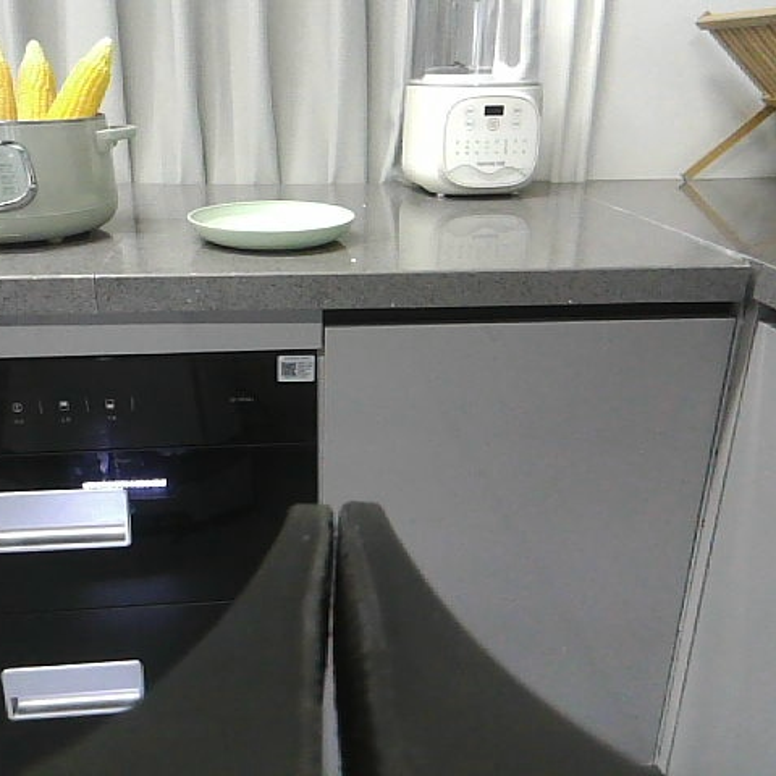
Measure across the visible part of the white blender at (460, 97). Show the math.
True size ~ 20.8 cm
Edge pixels: (404, 97), (540, 97)
Size in the image = 540 - 404 = 136 px
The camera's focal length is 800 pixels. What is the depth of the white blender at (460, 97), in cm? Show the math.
Distance from the camera = focal length * true size / size in the image = 800 * 20.8 / 136 = 122.4 cm
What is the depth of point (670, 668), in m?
1.07
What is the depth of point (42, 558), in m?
0.92
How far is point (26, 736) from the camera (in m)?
1.02
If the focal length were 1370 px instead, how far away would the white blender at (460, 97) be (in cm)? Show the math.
Distance from the camera = focal length * true size / size in the image = 1370 * 20.8 / 136 = 209.5 cm
